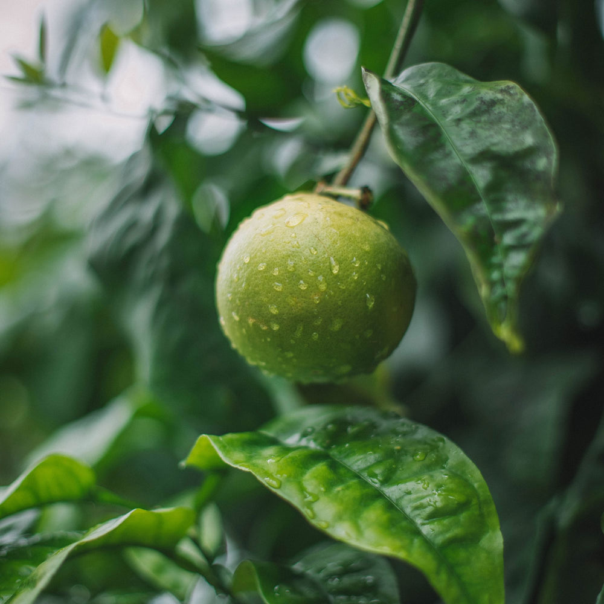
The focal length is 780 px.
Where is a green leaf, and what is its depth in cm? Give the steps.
Position in the image: (474, 171)
Edges: (426, 65), (522, 345)
Size in pixels = √((522 - 426)² + (345 - 65)²) = 296 px
Real size ≈ 7.9 cm
Distance from the camera = focal length × real size / size in pixels = 780 × 7.9 / 296 = 20.8 cm
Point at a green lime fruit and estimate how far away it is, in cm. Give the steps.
Position in the image: (314, 289)
Edges: (218, 267), (412, 313)
Size in pixels = √((412 - 218)² + (313 - 267)²) = 199 px
Real size ≈ 6.4 cm
Distance from the camera = focal length × real size / size in pixels = 780 × 6.4 / 199 = 25.1 cm
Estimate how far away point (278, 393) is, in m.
0.363
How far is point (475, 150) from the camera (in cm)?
21.2
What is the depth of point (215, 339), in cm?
34.1
